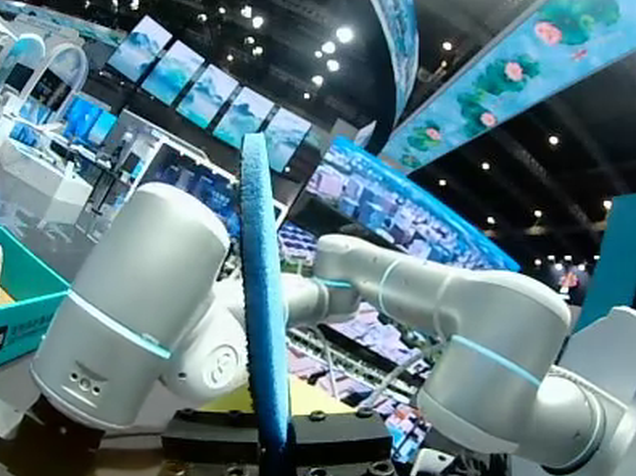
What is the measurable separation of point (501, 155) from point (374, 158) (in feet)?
12.499

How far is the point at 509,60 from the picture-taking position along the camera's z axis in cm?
308.6

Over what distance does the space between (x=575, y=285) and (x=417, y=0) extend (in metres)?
6.072

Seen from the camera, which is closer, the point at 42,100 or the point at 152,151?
the point at 42,100

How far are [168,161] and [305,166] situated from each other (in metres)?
2.653

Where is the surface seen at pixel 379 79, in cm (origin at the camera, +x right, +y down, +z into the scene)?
(100.6, -253.4, 498.8)

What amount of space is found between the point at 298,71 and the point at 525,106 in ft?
13.236

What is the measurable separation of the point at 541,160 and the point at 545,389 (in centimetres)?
547.8

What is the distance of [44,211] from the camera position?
3541 mm

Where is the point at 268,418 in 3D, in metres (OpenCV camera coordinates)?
(-0.012, 0.047, 0.079)

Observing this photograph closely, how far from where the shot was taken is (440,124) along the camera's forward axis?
477.4 centimetres

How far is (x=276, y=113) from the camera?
6.473 meters

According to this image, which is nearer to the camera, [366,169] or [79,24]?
[366,169]

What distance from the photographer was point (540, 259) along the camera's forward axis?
629.3 cm

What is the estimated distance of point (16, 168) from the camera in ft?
10.885

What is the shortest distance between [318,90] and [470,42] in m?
3.153

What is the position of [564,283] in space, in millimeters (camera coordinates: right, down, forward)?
(5222, 879, 5771)

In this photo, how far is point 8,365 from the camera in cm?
39.6

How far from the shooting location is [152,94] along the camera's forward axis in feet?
18.959

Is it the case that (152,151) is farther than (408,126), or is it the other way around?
(152,151)

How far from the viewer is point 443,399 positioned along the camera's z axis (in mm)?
293

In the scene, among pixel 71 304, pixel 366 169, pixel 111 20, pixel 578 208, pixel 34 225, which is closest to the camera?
pixel 71 304

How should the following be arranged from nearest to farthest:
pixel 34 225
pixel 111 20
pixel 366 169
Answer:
pixel 366 169
pixel 34 225
pixel 111 20
